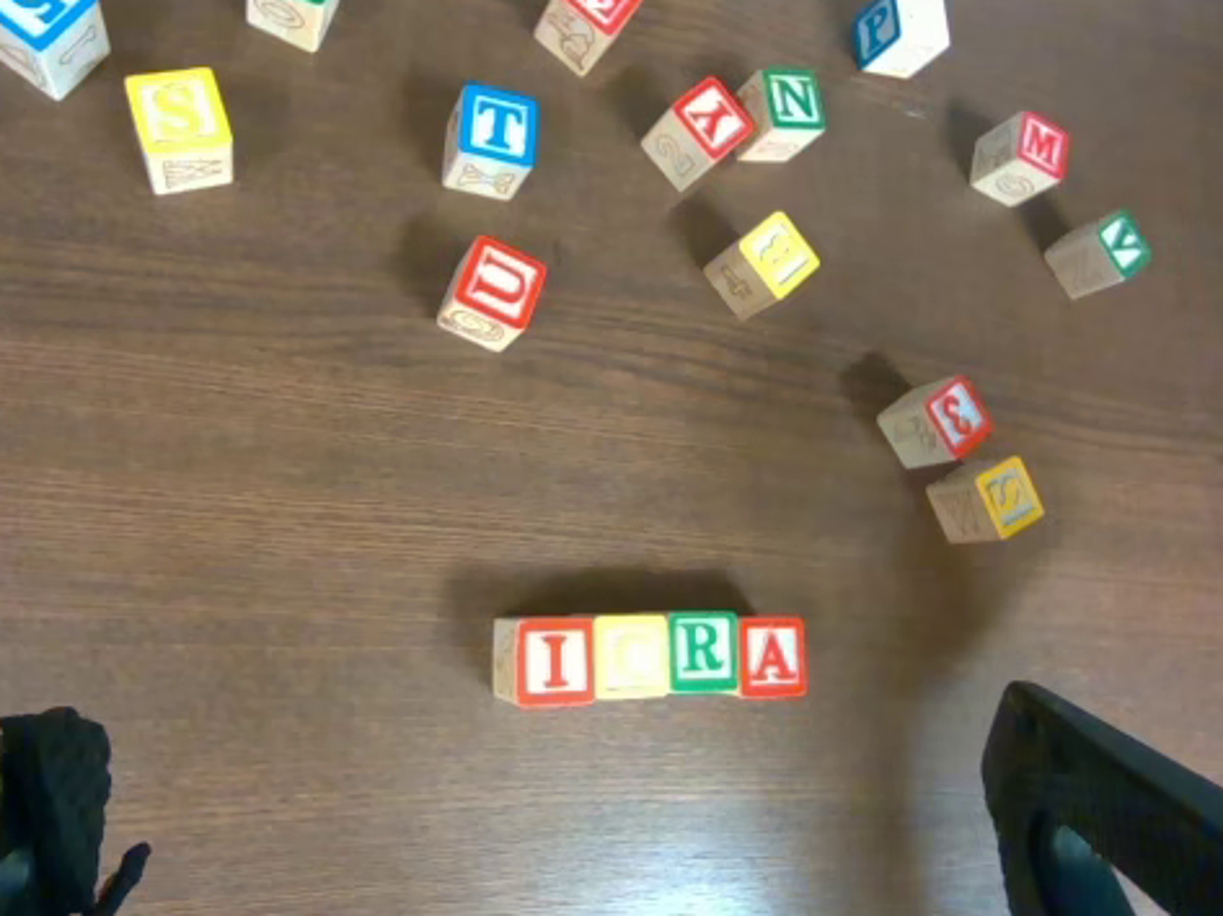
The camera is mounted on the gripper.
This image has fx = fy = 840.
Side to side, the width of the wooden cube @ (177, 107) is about 3.0 cm.
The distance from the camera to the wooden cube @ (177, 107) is 29.4 cm.
